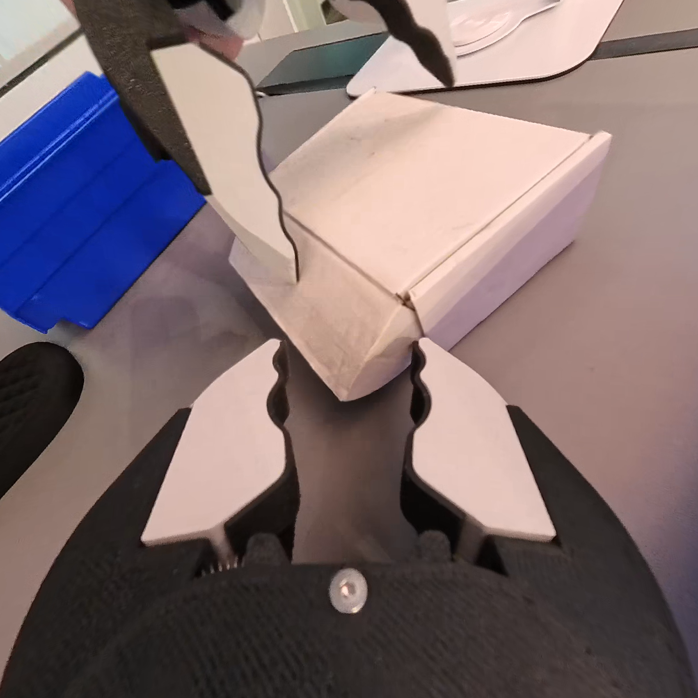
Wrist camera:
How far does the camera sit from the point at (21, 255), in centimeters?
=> 25
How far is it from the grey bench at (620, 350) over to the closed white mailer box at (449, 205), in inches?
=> 4
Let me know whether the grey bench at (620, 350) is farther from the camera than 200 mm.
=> no
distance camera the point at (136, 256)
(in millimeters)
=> 316
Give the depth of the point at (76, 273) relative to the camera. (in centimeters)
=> 28
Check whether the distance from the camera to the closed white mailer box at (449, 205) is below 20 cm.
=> yes
